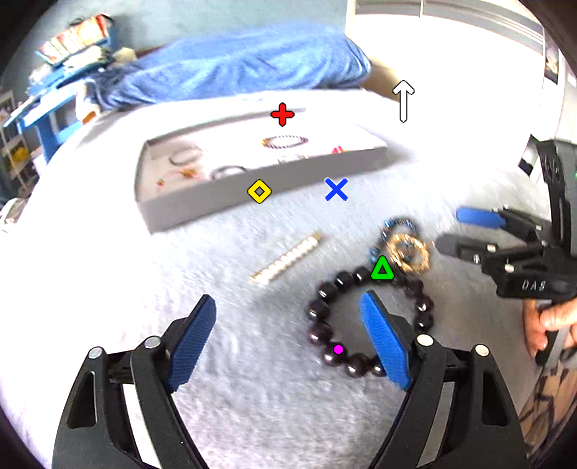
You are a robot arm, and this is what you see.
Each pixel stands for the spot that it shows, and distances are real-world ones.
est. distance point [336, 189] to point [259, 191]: 0.083 m
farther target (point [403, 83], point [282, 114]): point [403, 83]
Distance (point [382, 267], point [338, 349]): 0.071 m
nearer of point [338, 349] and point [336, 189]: point [338, 349]
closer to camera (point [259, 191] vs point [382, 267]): point [382, 267]
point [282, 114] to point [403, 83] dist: 1.470 m
